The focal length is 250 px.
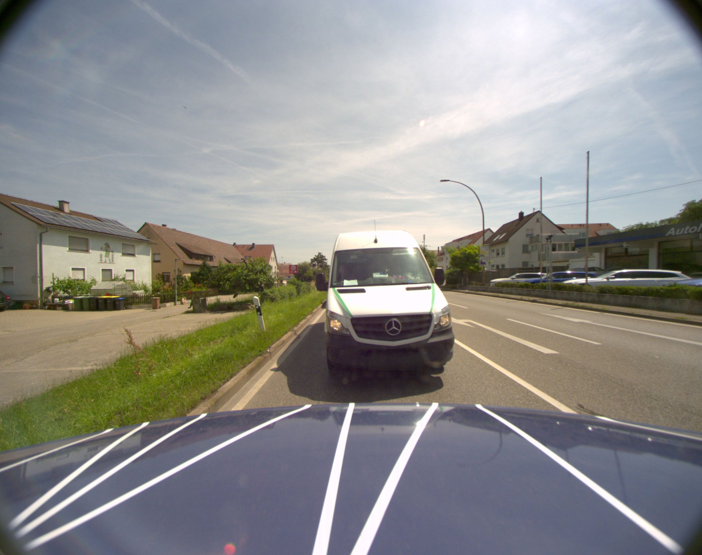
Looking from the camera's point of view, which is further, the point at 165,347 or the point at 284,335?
the point at 165,347

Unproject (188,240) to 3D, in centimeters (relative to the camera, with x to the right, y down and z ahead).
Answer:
(-2773, -669, 4180)

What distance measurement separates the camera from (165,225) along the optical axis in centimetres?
3889

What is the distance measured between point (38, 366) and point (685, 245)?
110 ft

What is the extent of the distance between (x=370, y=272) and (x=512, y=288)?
15684 mm

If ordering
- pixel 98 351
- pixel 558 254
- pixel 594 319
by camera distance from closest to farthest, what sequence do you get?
pixel 98 351 → pixel 594 319 → pixel 558 254

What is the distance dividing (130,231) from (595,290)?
136ft

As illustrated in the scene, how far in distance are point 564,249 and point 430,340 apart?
47074 millimetres

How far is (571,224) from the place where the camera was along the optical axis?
64459 millimetres

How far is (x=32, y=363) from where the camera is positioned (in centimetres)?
696

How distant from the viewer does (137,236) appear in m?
28.5

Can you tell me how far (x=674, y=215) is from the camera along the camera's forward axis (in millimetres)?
34893

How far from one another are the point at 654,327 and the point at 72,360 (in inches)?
659

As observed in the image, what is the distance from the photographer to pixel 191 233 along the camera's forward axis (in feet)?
147

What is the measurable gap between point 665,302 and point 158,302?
28702mm

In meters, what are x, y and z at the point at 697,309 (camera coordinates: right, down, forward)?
(10.57, 0.88, 7.55)

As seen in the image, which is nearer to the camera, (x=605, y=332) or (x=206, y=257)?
(x=605, y=332)

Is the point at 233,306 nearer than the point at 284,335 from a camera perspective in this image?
No

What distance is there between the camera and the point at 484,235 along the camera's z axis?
61.9m

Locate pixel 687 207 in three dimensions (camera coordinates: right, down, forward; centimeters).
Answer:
(4609, -1001, 3394)

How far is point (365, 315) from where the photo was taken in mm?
3409

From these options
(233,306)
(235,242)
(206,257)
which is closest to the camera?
(233,306)

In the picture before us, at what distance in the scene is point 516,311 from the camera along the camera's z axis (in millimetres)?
10539
